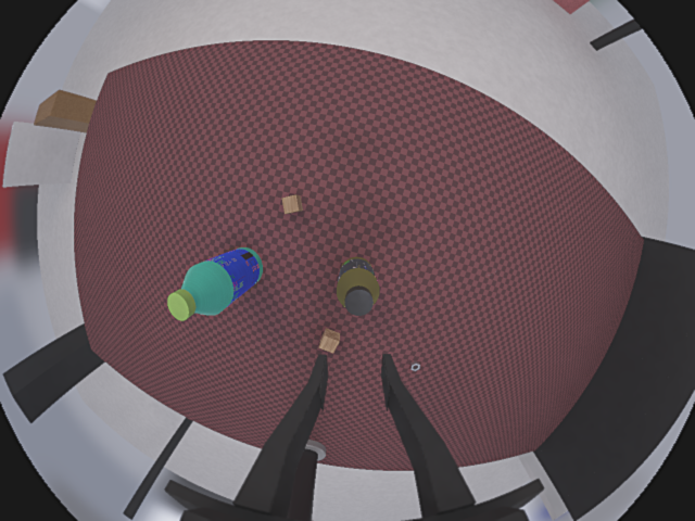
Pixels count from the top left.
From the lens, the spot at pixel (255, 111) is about 0.302m away.
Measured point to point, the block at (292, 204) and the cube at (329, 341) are 0.215m apart.
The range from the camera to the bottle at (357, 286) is 0.250m.
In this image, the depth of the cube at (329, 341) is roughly 0.354m.
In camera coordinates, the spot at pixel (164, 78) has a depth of 0.275m.
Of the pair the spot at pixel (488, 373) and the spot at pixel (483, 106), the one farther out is the spot at pixel (488, 373).
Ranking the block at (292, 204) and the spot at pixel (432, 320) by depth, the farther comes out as the spot at pixel (432, 320).
